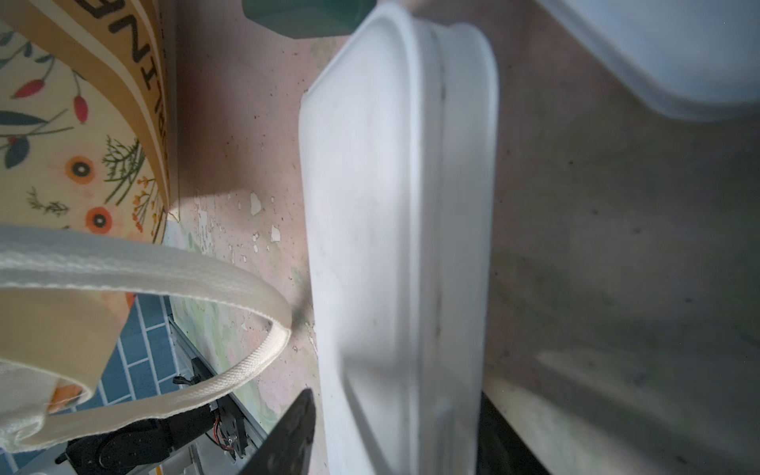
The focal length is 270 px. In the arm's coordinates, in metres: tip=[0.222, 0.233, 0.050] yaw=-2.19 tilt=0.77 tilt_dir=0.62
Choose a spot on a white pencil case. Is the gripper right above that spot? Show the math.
White pencil case: at (370, 206)
Going straight down, the gripper lands at: (437, 350)
Error right in the picture ≈ 0.002 m
Error up in the picture ≈ 0.064 m
Picture right, in the arm's axes = (cos(yaw), sin(yaw)) = (cos(-2.19), sin(-2.19)) = (-0.580, -0.814)
Picture up, in the arm's axes = (-sin(yaw), cos(yaw)) = (0.814, -0.580)
Move = error right × picture right + error up × picture up = 0.002 × (-0.580, -0.814) + 0.064 × (0.814, -0.580) = (0.051, -0.039) m
New position = tip + move = (0.222, 0.233) + (0.051, -0.039) = (0.273, 0.194) m
Distance to move = √(0.051² + (-0.039)²) = 0.064 m
Lined up (within 0.02 m)? 0.064 ≥ 0.02, so no
